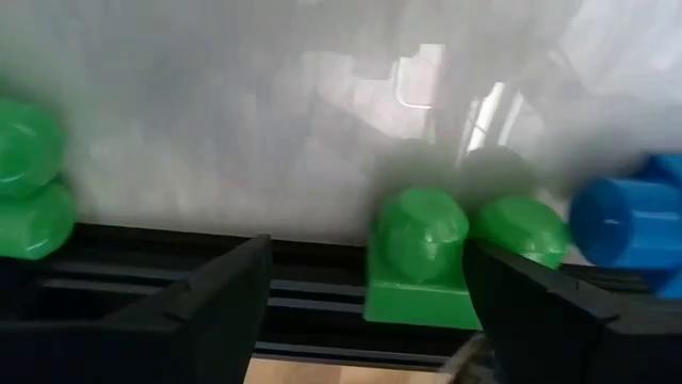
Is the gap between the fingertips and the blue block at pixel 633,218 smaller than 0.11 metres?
yes

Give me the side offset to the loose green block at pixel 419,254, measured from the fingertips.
1.3 centimetres to the right

